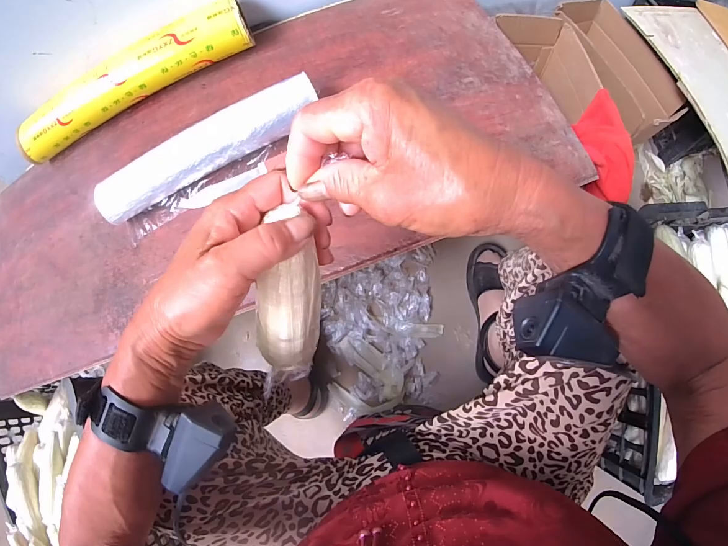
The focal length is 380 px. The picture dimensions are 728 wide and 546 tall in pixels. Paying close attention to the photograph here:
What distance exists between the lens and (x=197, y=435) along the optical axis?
0.198m

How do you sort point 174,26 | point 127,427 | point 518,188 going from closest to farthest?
1. point 518,188
2. point 127,427
3. point 174,26

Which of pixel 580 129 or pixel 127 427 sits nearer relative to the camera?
pixel 127 427

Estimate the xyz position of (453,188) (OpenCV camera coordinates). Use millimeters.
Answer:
(37, -35, 152)

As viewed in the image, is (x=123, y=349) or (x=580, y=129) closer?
(x=123, y=349)

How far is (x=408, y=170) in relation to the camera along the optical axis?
155 millimetres

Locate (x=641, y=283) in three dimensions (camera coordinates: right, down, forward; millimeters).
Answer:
(136, 4, 149)

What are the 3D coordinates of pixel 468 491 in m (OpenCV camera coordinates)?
(0.087, 0.170, 0.258)

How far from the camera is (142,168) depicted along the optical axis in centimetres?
38.3

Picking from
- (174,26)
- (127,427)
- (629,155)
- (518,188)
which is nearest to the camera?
(518,188)

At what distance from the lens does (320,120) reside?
164 millimetres

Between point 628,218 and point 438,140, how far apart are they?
106mm

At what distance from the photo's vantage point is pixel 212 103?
456 mm

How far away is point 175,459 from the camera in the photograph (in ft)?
0.654

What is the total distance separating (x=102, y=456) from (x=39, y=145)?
514mm

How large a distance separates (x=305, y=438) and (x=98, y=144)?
619 mm

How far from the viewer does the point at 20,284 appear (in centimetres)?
43.5

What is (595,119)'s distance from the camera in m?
0.485

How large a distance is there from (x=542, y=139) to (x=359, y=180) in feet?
1.161

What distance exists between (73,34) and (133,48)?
0.351 ft

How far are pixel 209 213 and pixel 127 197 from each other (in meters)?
0.279

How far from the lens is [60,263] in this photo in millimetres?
435

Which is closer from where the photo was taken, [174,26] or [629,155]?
[174,26]
